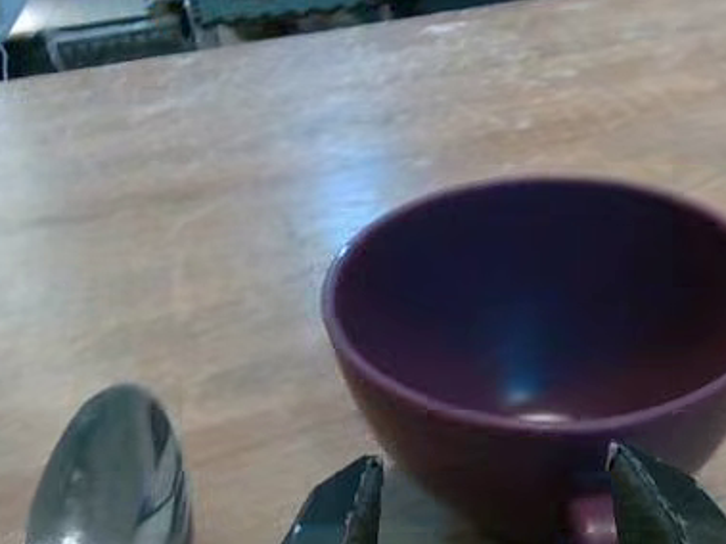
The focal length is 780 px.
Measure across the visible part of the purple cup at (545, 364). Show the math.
True span ≈ 9.1 cm
Endpoints: (343, 251), (709, 457)
Span in pixels = √((709 − 343)² + (457 − 251)²) = 420 px
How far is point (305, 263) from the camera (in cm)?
30.8
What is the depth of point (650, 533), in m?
0.091
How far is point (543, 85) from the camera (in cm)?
44.4
